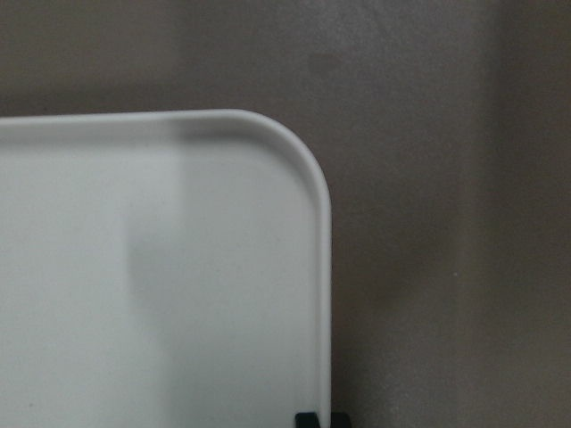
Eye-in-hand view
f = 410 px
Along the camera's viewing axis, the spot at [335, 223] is 17 cm out.
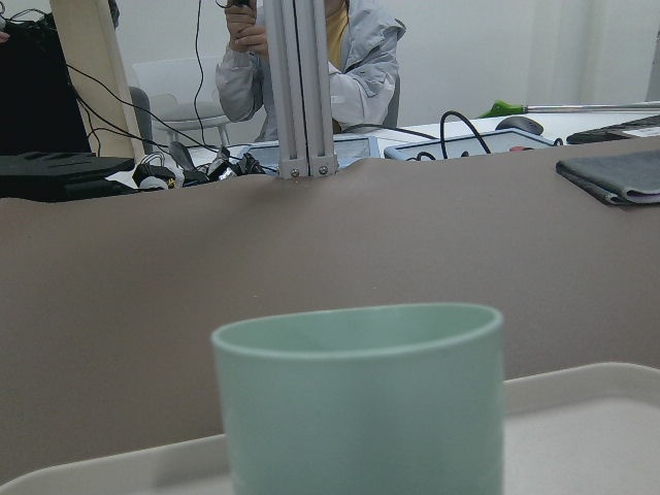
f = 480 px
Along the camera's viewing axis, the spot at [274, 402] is 12 cm out.
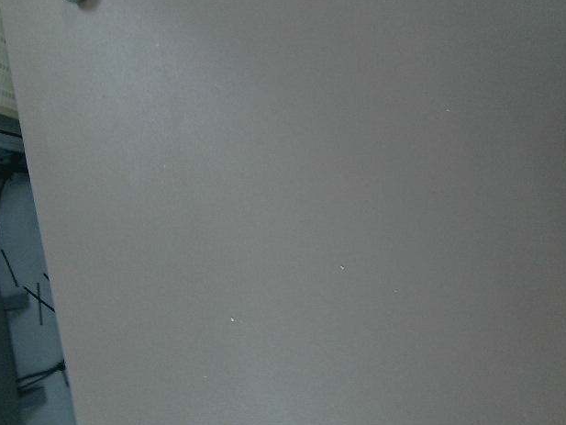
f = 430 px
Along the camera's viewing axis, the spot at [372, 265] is 35 cm out.
